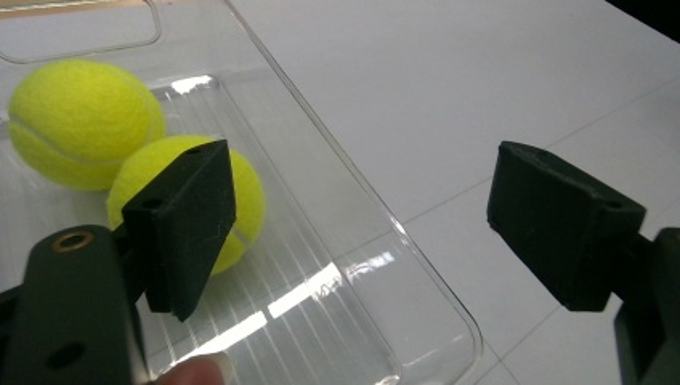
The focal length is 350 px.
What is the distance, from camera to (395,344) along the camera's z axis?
0.18 metres

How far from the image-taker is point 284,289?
0.18 metres

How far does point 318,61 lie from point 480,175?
17.0cm

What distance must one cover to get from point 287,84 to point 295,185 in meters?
0.10

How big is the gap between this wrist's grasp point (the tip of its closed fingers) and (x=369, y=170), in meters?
0.14

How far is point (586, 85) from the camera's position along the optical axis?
37.2 cm

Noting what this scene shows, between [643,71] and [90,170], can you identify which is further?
[643,71]

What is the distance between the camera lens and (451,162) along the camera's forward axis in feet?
0.87

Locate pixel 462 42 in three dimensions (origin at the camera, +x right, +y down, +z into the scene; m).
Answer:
(0.133, -0.163, 0.376)

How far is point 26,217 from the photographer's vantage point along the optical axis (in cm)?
18.8

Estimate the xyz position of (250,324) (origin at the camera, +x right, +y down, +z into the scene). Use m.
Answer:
(-0.044, 0.065, 0.171)

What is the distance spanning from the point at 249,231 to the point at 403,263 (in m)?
0.10

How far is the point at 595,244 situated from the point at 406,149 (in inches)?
7.75

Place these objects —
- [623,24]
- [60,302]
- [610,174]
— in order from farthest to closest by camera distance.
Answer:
[623,24] > [610,174] > [60,302]

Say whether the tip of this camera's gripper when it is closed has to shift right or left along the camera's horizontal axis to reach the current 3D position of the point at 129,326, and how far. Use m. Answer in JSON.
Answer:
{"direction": "left", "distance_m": 0.037}

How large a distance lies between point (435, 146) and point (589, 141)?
15.9cm

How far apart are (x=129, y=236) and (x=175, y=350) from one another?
0.366 ft

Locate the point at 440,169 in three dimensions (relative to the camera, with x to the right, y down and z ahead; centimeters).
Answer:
(7.4, -1.7, 25.9)

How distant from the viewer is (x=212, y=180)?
0.09 metres

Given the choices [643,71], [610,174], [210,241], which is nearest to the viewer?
[210,241]

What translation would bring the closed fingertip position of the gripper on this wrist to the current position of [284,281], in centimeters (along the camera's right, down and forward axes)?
(-3.4, 5.2, 7.9)

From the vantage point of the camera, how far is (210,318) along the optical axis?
169mm

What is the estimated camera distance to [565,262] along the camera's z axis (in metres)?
0.08

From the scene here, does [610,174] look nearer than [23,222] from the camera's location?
No

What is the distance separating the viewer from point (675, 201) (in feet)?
0.94

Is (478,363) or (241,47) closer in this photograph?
(478,363)

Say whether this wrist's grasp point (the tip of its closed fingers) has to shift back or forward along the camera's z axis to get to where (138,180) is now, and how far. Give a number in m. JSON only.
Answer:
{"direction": "forward", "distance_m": 0.034}
